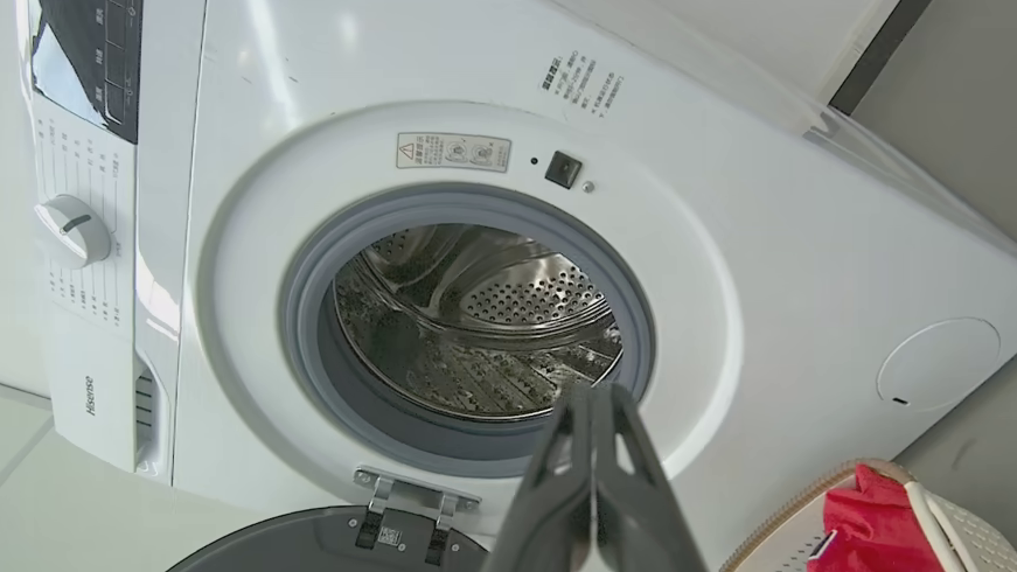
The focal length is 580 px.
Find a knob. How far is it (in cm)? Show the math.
Location: (72, 231)
Edges: (55, 197), (87, 266)
Size in the image = √((87 − 55)² + (266 − 197)²) = 76 px
Physical size ≈ 5.4 cm
Distance = focal length × physical size ÷ size in the image = 580 × 5.4 ÷ 76 = 41.2 cm
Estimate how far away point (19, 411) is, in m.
1.216
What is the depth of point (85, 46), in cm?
36.4
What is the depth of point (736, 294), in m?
0.479
